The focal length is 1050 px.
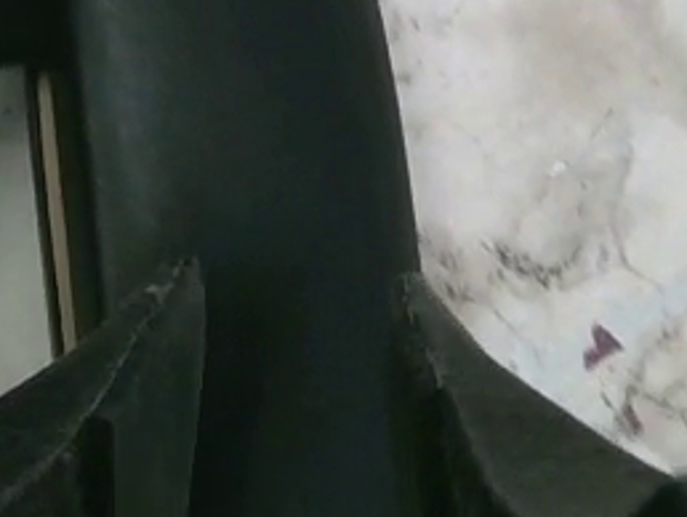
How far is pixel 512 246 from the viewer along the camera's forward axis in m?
0.221

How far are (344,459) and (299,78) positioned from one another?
6.2 cm

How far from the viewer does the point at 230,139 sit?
165 mm

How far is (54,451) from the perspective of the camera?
0.276ft

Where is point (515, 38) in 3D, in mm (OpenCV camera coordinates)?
(37, -47, 220)

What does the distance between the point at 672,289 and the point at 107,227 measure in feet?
0.415

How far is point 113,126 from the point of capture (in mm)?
161

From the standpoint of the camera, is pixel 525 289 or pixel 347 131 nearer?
pixel 347 131

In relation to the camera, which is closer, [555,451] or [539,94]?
[555,451]

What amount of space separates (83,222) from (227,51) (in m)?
0.036

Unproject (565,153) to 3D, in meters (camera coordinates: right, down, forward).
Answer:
(0.047, -0.023, 0.223)

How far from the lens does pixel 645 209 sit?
22.6 cm

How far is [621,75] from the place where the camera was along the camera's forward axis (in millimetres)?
224

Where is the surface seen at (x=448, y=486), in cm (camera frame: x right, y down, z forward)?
(0.7, 1.6, 7.6)

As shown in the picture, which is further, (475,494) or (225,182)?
(225,182)

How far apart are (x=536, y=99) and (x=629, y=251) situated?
38 millimetres

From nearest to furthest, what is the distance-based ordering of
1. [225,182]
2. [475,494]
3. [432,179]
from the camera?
[475,494] < [225,182] < [432,179]

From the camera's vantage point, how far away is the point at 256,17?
0.168 m

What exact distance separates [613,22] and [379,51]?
0.070m

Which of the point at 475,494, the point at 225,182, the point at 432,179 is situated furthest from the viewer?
the point at 432,179

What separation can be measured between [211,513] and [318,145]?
0.196ft

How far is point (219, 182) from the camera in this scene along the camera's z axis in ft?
0.540

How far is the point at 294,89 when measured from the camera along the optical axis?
169mm
